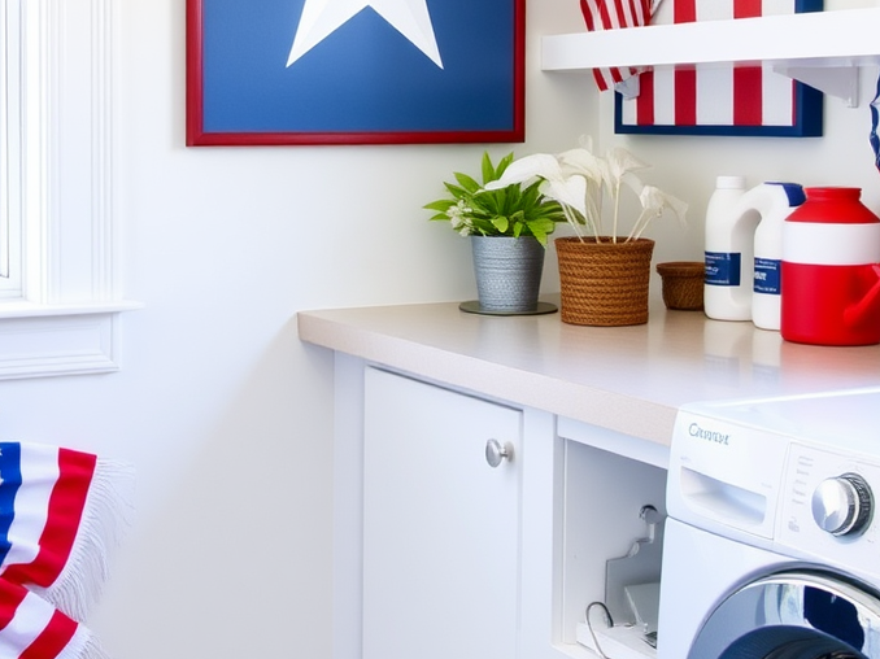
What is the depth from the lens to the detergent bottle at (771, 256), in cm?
254.5
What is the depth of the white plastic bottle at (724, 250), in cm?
264.5
